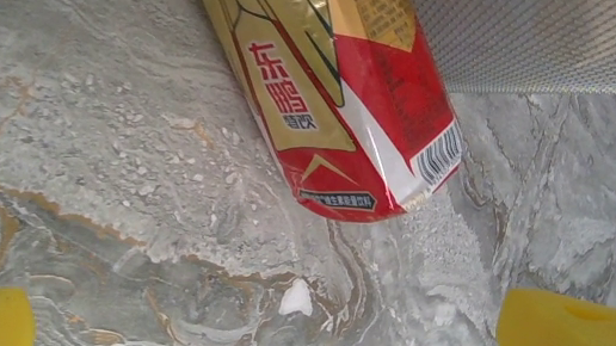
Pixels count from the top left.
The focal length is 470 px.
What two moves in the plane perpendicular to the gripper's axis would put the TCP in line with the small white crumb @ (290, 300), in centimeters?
1.3cm right, 9.4cm down
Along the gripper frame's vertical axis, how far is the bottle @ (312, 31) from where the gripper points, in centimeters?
3.7cm up
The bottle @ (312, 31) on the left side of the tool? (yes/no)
no
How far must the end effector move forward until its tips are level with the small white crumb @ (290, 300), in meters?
0.099m
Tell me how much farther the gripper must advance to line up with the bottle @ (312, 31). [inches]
3.4in
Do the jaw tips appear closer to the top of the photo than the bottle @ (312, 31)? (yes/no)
no
